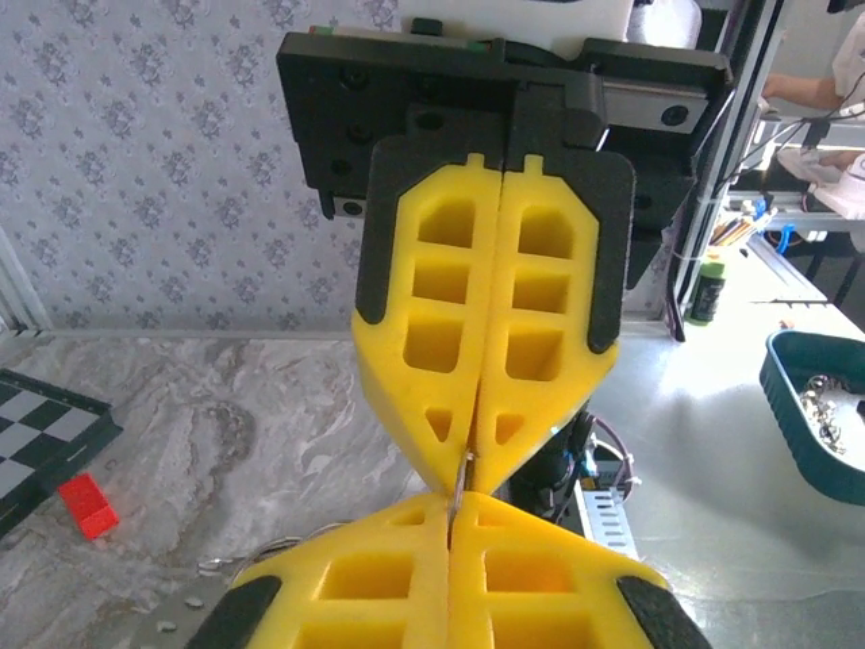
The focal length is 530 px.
Prompt: the depth at the small red block at (89, 503)? Roughly is fine. Reply in plain English.
Response: Around 52 centimeters.

Prompt: What is the true length of the small red block at (89, 503), not its size in pixels? Roughly is fine. Reply in plain English.
Response: 7 centimeters or so.

